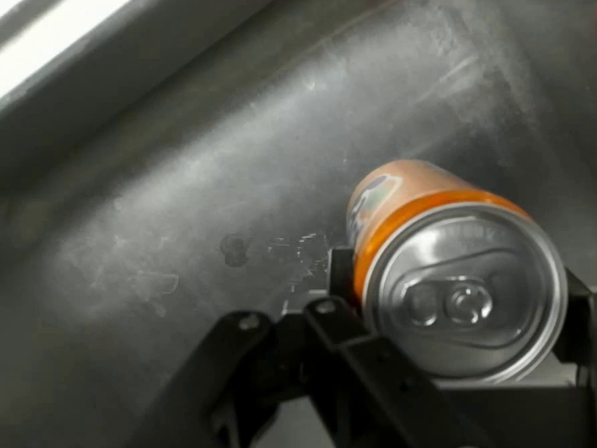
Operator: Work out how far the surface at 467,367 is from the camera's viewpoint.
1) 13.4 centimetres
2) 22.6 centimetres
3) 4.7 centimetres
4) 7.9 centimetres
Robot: 1
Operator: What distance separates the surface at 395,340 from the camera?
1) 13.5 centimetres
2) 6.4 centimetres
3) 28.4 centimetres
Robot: 1
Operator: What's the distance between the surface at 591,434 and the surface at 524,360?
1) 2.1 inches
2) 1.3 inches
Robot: 1
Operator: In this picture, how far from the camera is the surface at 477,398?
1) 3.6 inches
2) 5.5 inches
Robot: 1
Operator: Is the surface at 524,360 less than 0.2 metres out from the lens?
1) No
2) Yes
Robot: 2
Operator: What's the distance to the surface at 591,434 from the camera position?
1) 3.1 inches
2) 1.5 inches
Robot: 1
